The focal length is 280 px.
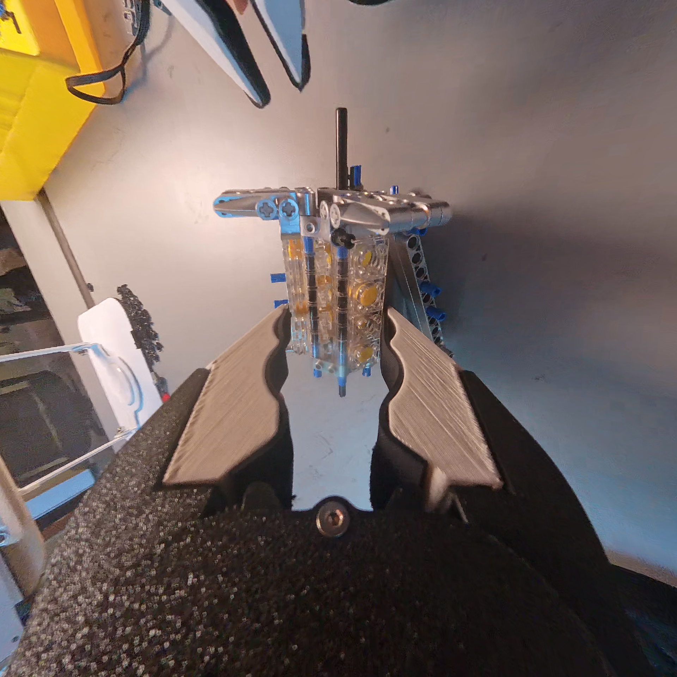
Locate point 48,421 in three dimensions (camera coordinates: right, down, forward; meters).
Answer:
(-1.785, 0.508, 1.746)

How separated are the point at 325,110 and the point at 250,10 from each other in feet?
0.272

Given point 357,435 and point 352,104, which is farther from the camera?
point 357,435

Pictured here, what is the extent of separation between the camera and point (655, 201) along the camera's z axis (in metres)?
0.118

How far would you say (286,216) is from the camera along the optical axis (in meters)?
0.119

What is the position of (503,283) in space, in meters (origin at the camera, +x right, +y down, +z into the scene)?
(0.089, -0.030, 0.153)

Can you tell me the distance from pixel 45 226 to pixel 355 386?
0.511 meters

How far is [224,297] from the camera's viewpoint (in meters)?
0.265

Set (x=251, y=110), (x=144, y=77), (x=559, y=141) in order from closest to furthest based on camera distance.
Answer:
1. (x=559, y=141)
2. (x=251, y=110)
3. (x=144, y=77)

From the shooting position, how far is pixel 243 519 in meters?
0.052

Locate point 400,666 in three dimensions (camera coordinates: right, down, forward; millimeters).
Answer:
(8, 43, 37)

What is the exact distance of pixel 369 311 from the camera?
5.27 inches

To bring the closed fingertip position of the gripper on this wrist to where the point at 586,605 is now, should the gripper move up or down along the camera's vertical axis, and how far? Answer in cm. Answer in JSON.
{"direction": "down", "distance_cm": 5.7}

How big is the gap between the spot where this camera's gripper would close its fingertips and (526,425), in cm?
12.9

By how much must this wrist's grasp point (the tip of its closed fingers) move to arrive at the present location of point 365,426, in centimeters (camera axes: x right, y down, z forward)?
(2.1, 8.4, 7.2)

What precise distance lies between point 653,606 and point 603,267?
17.5 cm

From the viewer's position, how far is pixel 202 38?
0.108m

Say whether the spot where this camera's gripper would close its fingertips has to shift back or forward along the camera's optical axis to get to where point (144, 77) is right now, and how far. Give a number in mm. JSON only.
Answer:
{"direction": "forward", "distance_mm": 85}

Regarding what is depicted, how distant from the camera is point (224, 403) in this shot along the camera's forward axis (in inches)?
3.18

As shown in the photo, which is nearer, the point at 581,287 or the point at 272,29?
the point at 272,29

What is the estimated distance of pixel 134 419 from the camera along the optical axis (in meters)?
0.421

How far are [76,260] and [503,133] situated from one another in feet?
1.656

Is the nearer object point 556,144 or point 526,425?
point 556,144

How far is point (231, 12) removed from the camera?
0.107m

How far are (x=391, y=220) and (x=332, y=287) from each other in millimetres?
47

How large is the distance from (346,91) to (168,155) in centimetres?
17.6

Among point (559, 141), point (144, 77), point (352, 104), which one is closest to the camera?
point (559, 141)
